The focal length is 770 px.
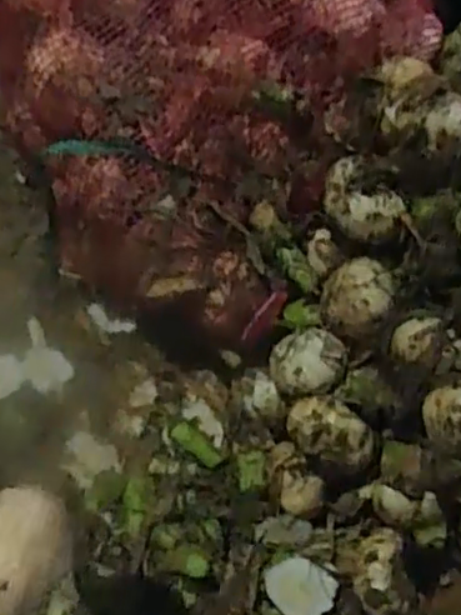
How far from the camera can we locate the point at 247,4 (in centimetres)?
52.7

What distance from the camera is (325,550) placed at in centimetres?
50.5

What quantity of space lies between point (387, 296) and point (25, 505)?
28.1 centimetres

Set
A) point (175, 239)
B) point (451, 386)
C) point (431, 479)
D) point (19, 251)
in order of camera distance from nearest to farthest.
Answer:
point (431, 479)
point (451, 386)
point (175, 239)
point (19, 251)

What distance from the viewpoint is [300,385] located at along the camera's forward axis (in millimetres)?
495

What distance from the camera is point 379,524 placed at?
1.671 feet

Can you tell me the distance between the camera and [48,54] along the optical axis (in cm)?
51.8

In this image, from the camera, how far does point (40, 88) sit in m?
0.527

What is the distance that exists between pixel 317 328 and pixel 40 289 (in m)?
0.241

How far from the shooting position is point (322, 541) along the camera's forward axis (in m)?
0.513

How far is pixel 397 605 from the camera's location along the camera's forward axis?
1.541ft

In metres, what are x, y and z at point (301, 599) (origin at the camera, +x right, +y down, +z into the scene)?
(0.046, 0.188, 0.481)

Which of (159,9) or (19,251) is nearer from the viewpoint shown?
(159,9)

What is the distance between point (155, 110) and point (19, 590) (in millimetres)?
338

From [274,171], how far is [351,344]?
0.411 ft

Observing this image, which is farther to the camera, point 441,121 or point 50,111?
point 50,111

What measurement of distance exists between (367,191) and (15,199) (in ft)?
1.150

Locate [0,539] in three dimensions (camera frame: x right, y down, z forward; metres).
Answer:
(-0.080, 0.082, 0.269)

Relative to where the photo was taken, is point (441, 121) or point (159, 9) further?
point (159, 9)

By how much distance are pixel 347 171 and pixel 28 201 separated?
0.327 metres

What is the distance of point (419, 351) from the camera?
1.423 ft

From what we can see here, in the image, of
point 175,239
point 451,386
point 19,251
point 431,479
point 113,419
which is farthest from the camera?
point 19,251

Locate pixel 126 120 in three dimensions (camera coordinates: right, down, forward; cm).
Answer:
(-6.7, -12.1, 51.6)
